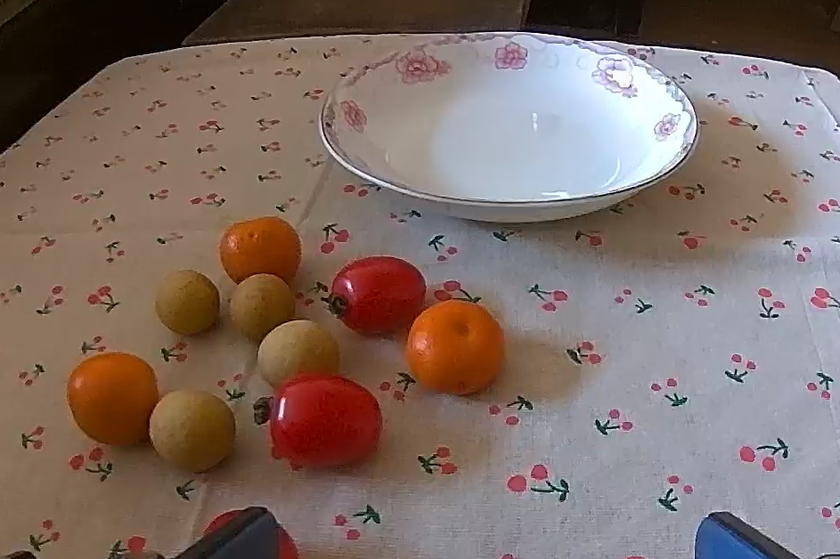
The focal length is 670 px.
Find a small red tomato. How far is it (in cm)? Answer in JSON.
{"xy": [379, 293], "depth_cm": 24.1}
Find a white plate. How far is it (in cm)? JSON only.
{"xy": [493, 128], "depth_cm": 34.5}
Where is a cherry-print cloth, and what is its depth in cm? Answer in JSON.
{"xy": [770, 336], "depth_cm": 25.4}
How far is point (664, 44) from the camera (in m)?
0.999
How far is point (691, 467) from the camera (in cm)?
21.7
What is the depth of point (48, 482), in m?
0.205
